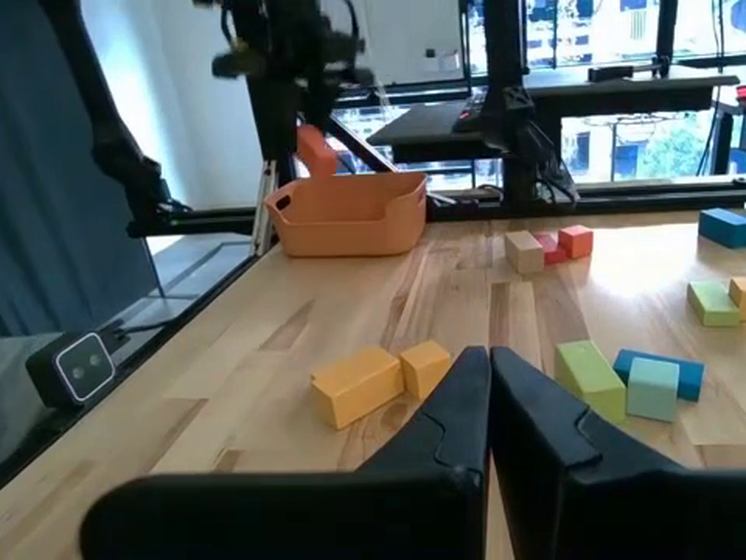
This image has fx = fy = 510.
Suppose a grasp at the current spot misses the teal block near x=655, y=375. Seen from the camera, which side of the empty grasp is the teal block near x=655, y=375 on, left or right?
1) right
2) left
1
If the photo were rotated 180 degrees, which side would the green block near x=588, y=378 end up on, right or left?
1) right
2) left
2
Which gripper side, left or right, should face the teal block near x=655, y=375 for a sideways push, as the camera sees it?
1) right
2) left
1
